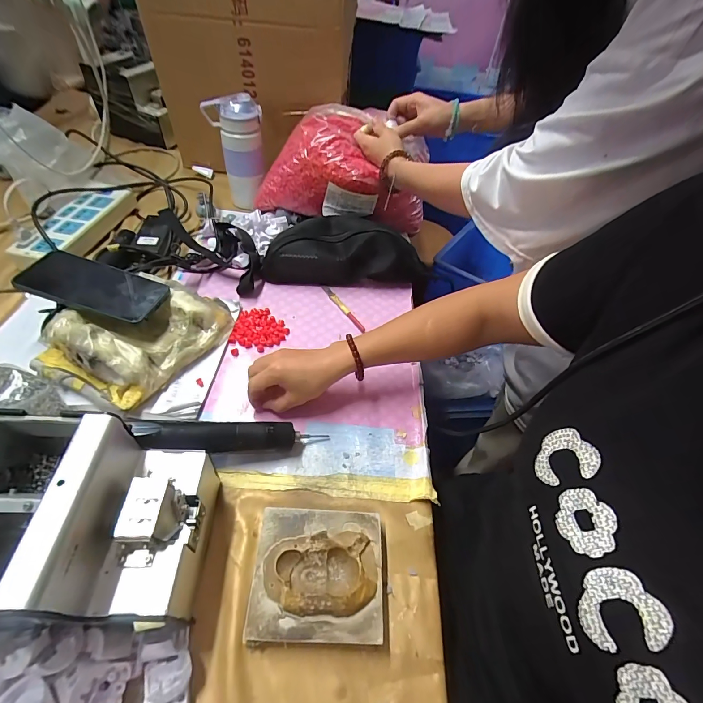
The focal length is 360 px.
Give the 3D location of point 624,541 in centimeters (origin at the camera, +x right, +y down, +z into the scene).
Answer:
(13.7, 9.5, 17.9)

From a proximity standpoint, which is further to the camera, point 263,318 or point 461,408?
point 461,408

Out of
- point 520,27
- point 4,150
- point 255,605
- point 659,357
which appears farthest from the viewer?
point 4,150

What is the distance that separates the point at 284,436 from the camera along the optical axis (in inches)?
16.03

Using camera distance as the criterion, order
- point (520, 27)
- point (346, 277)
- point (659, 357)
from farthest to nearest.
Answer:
point (346, 277) > point (520, 27) > point (659, 357)

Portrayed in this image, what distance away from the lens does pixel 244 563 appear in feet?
1.116

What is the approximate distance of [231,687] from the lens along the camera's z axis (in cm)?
28.6

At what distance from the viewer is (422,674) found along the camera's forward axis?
0.306m

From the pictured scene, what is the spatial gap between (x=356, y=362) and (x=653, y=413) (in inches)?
10.93

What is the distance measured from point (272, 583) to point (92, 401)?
0.299 metres

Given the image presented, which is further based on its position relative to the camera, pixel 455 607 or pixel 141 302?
pixel 141 302

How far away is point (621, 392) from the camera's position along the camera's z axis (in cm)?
20.2

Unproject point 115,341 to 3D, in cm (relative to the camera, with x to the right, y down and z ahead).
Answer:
(-28.7, -1.2, 43.7)

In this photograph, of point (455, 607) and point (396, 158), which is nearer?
point (455, 607)

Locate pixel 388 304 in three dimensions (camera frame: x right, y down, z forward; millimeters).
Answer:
(63, -80, 604)

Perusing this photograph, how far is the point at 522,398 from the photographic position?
22.42 inches

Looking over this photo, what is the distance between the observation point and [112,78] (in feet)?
3.449

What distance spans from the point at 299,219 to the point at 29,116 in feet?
1.990

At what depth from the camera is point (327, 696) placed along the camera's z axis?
0.292m

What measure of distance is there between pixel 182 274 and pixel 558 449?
2.033ft

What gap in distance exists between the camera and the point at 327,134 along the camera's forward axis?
63.5 cm

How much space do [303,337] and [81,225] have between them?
486 millimetres

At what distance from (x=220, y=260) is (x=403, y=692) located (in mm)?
617
